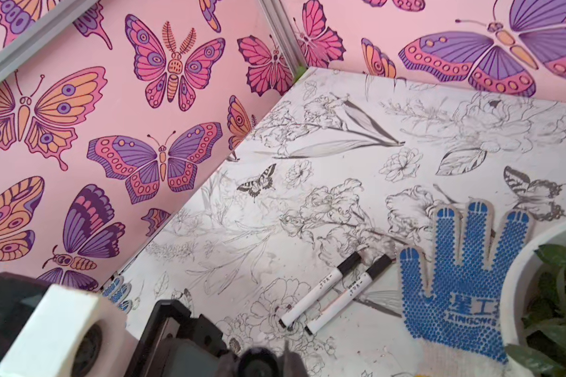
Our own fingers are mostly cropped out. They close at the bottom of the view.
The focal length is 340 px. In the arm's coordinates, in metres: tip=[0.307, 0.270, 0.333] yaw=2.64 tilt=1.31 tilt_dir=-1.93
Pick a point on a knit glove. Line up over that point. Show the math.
Knit glove: pixel (456, 301)
Spot straight below the gripper: below the image
Gap right in the image ≈ 0.080 m
Gap up in the image ≈ 0.148 m
Image right, in the arm's axes = (cos(yaw), sin(yaw)) = (cos(2.64), sin(2.64)) = (-0.877, 0.481)
Image up, in the arm's axes = (-sin(yaw), cos(yaw)) = (-0.481, -0.877)
Move = gap right * image right + gap up * image up = 0.080 * (-0.877, 0.481) + 0.148 * (-0.481, -0.877) = (-0.141, -0.091) m
Target = tip + move = (0.307, 0.270) + (-0.141, -0.091) = (0.166, 0.179) m
Length of the move = sqrt((-0.141)^2 + (-0.091)^2) = 0.168 m
Lined up already (within 0.02 m)? 0.168 >= 0.02, so no
